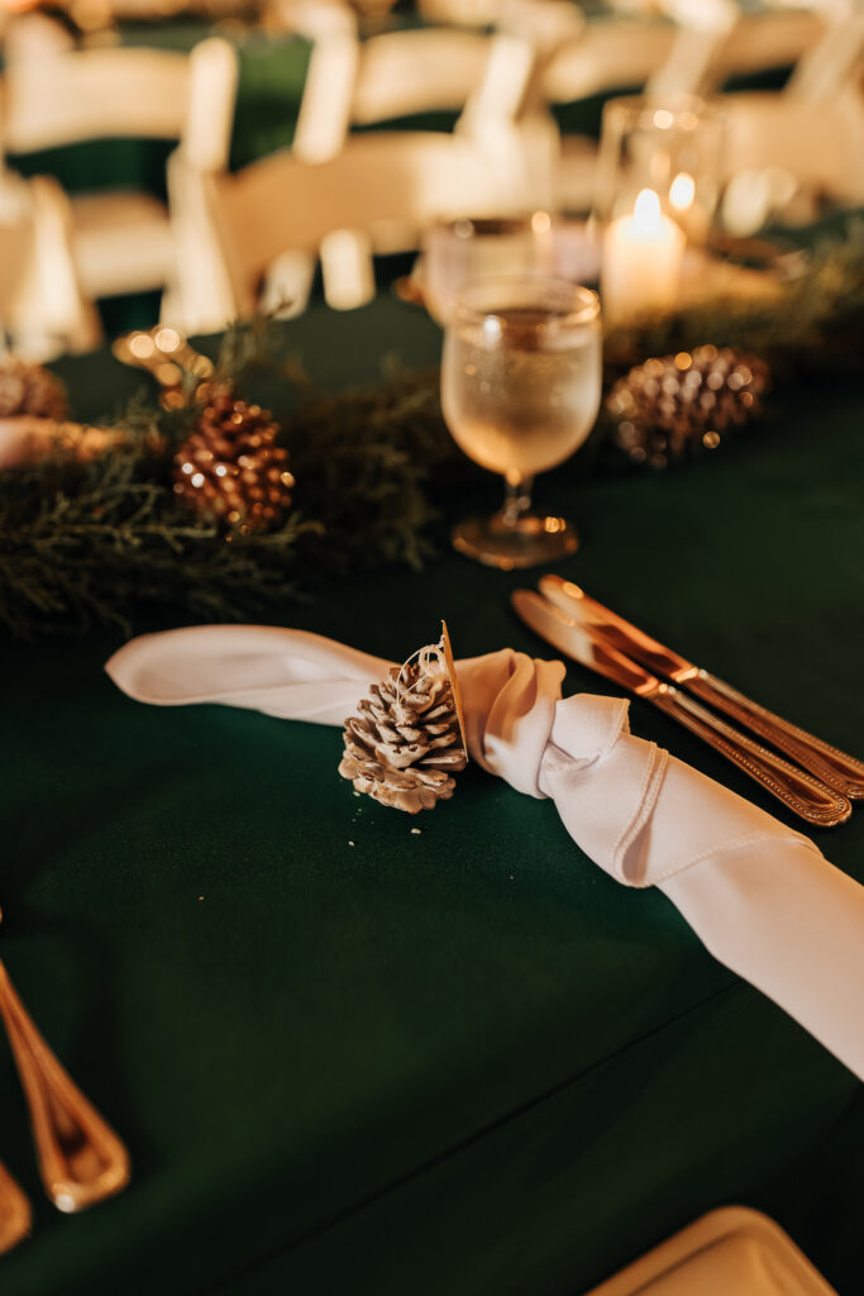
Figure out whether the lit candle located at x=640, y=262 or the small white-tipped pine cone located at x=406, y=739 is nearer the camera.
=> small white-tipped pine cone
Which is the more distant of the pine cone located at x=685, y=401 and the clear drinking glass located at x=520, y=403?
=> pine cone
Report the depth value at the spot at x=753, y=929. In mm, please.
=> 626
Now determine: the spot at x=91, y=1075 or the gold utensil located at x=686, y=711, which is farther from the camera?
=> gold utensil located at x=686, y=711
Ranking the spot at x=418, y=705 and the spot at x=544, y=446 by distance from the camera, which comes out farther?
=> spot at x=544, y=446
